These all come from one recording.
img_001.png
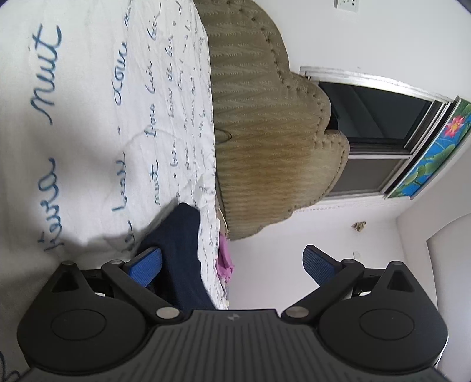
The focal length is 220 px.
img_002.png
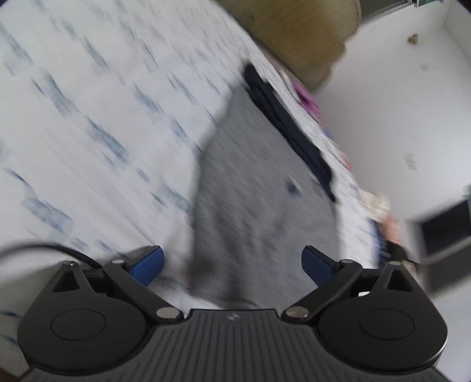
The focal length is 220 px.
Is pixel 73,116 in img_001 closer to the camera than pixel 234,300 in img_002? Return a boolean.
true
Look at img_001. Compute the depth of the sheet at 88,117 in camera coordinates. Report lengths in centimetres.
8.4
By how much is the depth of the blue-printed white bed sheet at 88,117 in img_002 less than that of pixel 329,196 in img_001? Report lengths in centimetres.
149.4
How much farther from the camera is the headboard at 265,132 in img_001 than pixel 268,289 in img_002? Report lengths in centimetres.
73.2
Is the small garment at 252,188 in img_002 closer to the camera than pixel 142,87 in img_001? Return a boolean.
false
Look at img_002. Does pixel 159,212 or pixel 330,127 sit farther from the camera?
pixel 330,127
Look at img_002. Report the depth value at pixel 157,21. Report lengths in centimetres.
24.8
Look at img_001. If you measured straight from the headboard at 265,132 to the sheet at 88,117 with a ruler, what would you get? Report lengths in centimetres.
90.8
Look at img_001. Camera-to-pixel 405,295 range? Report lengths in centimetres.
5.3
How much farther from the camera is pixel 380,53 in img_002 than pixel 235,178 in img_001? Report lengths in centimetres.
32.9
